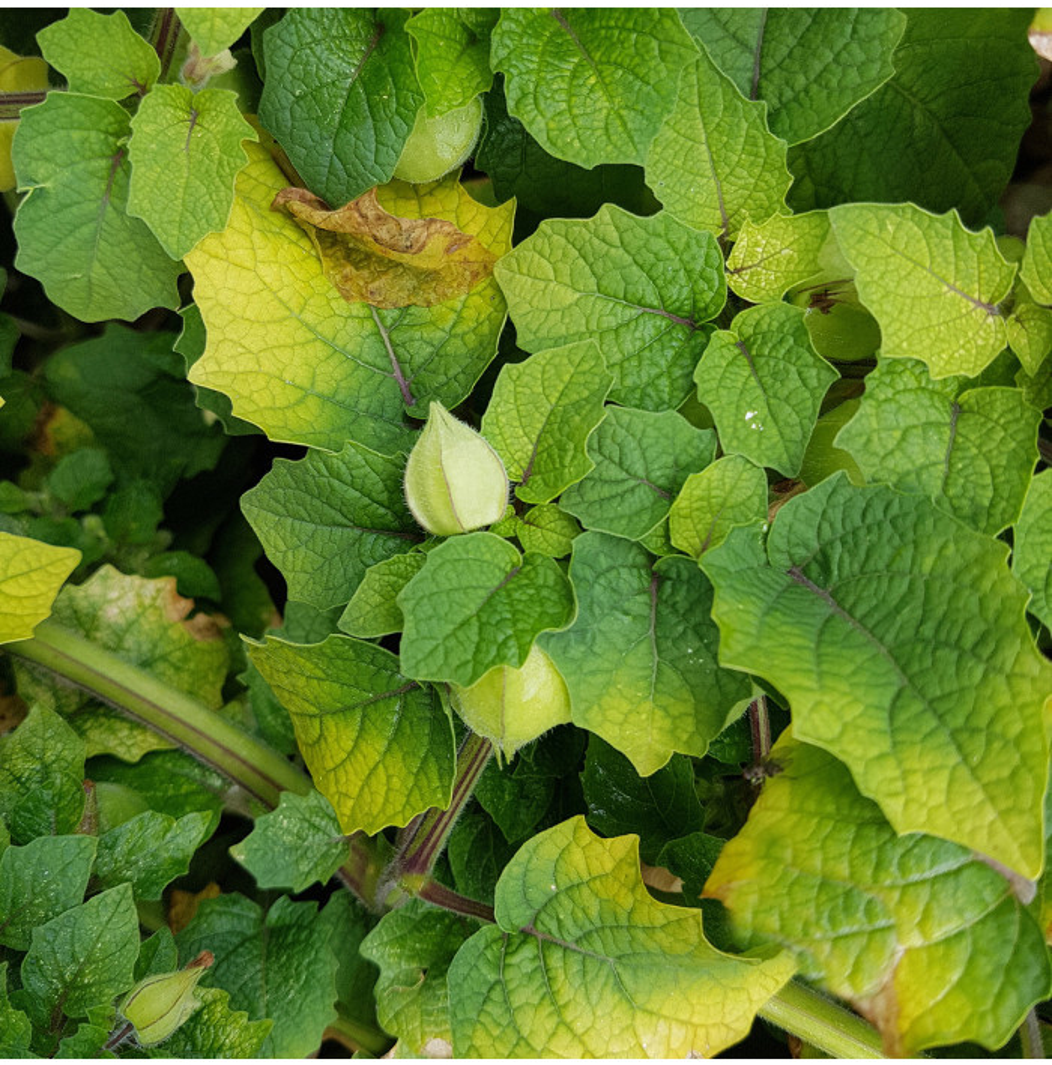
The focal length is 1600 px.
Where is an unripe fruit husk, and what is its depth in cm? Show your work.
Location: (454, 478)
Opposite edges: (433, 403), (469, 530)
Size in the image = √((469 - 433)² + (530 - 403)²) = 132 px
Physical size ≈ 2.9 cm
Distance = focal length · physical size / size in the image = 1600 · 2.9 / 132 = 35.2 cm
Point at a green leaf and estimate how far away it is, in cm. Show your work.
Location: (603, 956)
Opposite edges: (468, 944), (774, 992)
Size in the image = √((774 - 468)² + (992 - 944)²) = 310 px
Physical size ≈ 7.2 cm
Distance = focal length · physical size / size in the image = 1600 · 7.2 / 310 = 37.2 cm
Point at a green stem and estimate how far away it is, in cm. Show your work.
Location: (185, 729)
Opposite edges: (38, 627), (380, 864)
Size in the image = √((380 - 38)² + (864 - 627)²) = 416 px
Physical size ≈ 11.1 cm
Distance = focal length · physical size / size in the image = 1600 · 11.1 / 416 = 42.7 cm
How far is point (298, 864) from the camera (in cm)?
38.7
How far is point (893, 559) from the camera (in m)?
0.350
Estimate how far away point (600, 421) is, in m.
0.354
